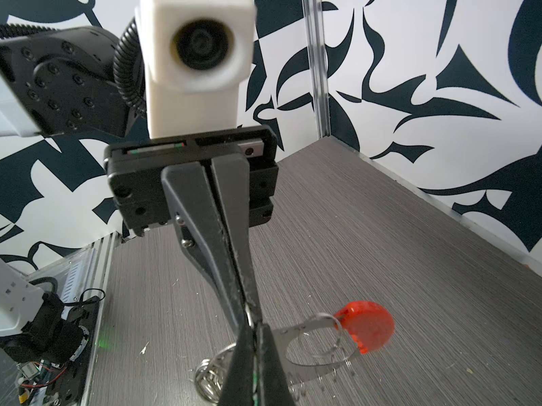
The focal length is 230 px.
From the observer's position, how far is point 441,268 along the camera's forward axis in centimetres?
37.5

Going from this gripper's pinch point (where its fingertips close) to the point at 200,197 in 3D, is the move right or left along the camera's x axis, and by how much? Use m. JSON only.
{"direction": "left", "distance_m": 0.029}

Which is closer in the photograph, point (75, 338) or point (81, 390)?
point (81, 390)

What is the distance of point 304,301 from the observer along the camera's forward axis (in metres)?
0.392

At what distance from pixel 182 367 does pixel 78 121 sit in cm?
37.4

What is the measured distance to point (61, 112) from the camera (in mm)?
155

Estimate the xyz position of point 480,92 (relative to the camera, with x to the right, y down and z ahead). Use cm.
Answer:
(30.3, -14.9, 34.7)

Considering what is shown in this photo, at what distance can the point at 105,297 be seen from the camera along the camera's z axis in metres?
0.508

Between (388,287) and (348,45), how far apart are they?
18.95 inches

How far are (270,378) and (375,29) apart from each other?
1.842 ft

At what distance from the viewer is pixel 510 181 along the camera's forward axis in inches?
14.22

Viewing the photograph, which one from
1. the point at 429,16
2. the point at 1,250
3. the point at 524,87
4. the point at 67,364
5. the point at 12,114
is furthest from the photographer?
the point at 1,250

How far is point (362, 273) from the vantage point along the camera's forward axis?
0.400 metres

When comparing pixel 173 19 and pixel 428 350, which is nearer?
pixel 173 19

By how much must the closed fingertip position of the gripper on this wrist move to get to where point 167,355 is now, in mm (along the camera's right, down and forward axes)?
(-179, 199, 293)

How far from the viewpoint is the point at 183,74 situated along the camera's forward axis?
77mm

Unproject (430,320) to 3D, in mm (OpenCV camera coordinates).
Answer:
(224, 155, 332)

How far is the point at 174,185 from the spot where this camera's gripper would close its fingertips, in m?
0.072

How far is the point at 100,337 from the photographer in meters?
0.444

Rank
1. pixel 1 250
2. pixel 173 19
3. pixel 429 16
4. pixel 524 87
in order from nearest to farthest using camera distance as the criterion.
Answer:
pixel 173 19, pixel 524 87, pixel 429 16, pixel 1 250

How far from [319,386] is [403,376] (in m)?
0.107

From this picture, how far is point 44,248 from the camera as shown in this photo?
600mm

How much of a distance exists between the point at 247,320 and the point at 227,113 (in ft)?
0.305

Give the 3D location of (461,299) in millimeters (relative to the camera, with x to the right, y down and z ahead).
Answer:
(273, 130, 341)

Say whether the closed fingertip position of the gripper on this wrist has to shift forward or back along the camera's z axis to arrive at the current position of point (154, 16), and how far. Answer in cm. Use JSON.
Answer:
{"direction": "back", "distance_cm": 3.5}

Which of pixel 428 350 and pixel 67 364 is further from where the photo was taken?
pixel 67 364

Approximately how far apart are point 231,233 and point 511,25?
0.419m
